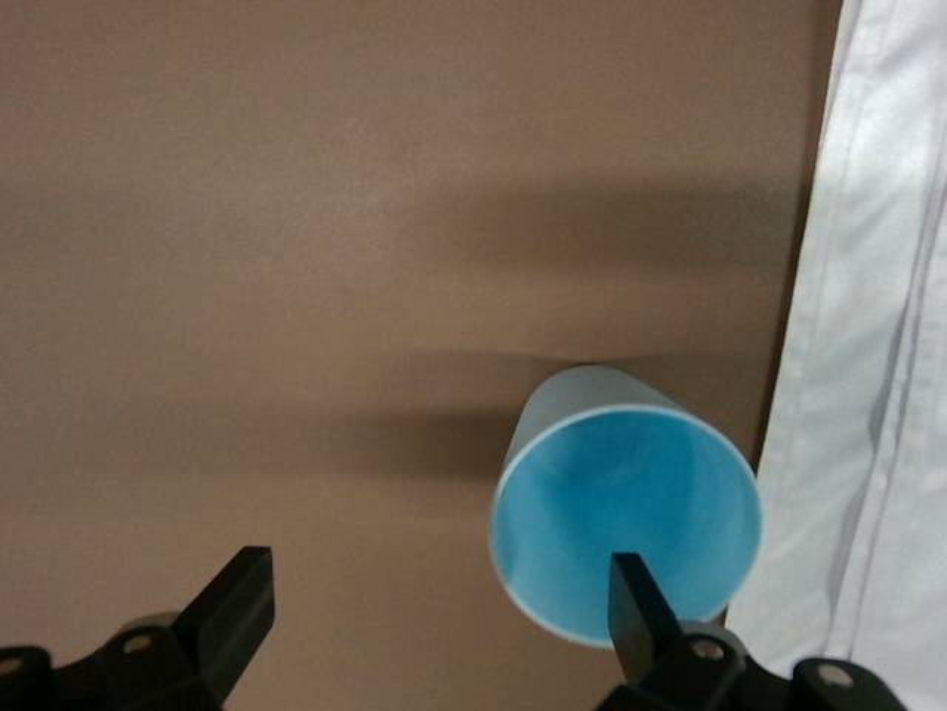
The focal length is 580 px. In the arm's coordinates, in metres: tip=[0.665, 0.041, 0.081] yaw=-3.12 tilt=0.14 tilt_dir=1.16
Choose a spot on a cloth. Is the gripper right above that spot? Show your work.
Cloth: pixel (847, 584)
Going straight down, the gripper lands at: (466, 462)
Gap right in the image ~ 0.167 m
Gap up in the image ~ -0.056 m
Image right, in the arm's axes = (cos(yaw), sin(yaw)) = (cos(-3.12), sin(-3.12)) = (-1.000, -0.022)
Image up, in the arm's axes = (-sin(yaw), cos(yaw)) = (0.022, -1.000)
Move = gap right * image right + gap up * image up = 0.167 * (-1.000, -0.022) + (-0.056) * (0.022, -1.000) = (-0.168, 0.052) m
New position = tip + move = (0.665, 0.041) + (-0.168, 0.052) = (0.497, 0.093) m
Distance to move = sqrt((-0.168)**2 + 0.052**2) = 0.176 m
Lined up (within 0.02 m)? 0.176 >= 0.02, so no
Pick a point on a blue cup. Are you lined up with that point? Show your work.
Blue cup: pixel (610, 470)
Going straight down, the gripper lands at: (466, 462)
Gap right in the image ~ 0.062 m
Gap up in the image ~ -0.003 m
Image right, in the arm's axes = (cos(yaw), sin(yaw)) = (cos(-3.12), sin(-3.12)) = (-1.000, -0.022)
Image up, in the arm's axes = (-sin(yaw), cos(yaw)) = (0.022, -1.000)
Move = gap right * image right + gap up * image up = 0.062 * (-1.000, -0.022) + (-0.003) * (0.022, -1.000) = (-0.062, 0.002) m
New position = tip + move = (0.665, 0.041) + (-0.062, 0.002) = (0.603, 0.043) m
Distance to move = sqrt((-0.062)**2 + 0.002**2) = 0.062 m
Lined up (within 0.02 m)? 0.062 >= 0.02, so no
